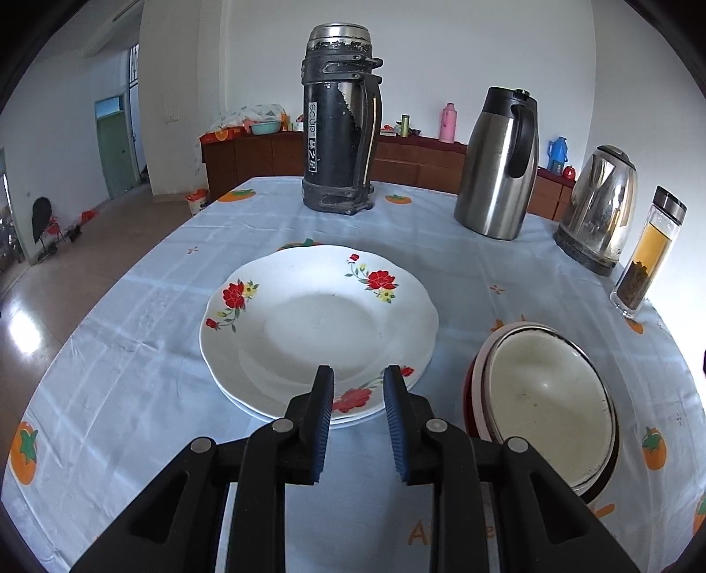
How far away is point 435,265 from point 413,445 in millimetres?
283

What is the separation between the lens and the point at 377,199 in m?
0.49

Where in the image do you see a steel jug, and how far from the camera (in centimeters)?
(498,162), 33.5 centimeters

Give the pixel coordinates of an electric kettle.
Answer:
[600, 206]

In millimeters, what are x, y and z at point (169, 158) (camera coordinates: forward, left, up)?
(2472, 2372, 1842)

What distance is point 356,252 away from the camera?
25.7 cm

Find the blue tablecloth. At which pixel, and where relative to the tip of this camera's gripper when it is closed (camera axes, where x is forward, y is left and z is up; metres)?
(132, 352), offset (0.068, 0.222, -0.014)

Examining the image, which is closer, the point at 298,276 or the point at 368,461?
the point at 368,461

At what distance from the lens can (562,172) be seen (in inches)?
65.38

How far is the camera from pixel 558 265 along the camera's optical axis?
0.36 meters

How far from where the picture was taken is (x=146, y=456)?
0.427 feet

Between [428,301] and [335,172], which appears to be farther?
[335,172]

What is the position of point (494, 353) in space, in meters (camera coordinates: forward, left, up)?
(0.138, -0.079, -0.028)

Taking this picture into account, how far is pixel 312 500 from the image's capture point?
0.13 m

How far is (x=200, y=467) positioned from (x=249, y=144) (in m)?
2.50

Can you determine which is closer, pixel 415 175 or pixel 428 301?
pixel 428 301

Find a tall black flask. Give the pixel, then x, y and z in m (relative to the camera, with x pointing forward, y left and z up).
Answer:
[339, 118], at (0.335, 0.023, 0.275)

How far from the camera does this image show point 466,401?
125 millimetres

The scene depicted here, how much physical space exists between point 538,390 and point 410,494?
11.3 centimetres

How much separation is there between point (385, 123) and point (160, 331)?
2392 mm

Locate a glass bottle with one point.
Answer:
(649, 251)

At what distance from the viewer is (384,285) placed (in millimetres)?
236
